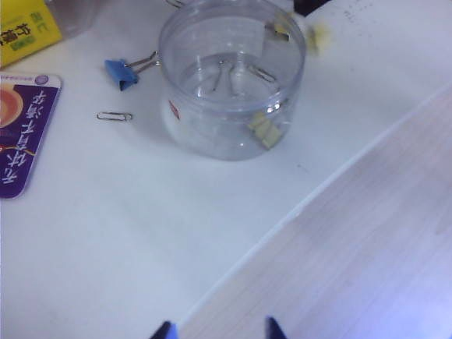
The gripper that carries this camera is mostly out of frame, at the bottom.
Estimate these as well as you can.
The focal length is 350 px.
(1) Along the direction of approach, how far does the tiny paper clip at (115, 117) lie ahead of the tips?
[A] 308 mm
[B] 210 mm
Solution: B
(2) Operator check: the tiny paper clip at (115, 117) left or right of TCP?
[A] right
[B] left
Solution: B
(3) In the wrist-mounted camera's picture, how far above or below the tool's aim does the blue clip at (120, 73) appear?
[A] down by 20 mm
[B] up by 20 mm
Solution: B
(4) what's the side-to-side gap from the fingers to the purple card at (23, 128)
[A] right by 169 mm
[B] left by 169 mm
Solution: B
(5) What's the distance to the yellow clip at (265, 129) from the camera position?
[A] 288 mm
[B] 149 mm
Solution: A
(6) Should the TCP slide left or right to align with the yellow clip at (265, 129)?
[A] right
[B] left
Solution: A
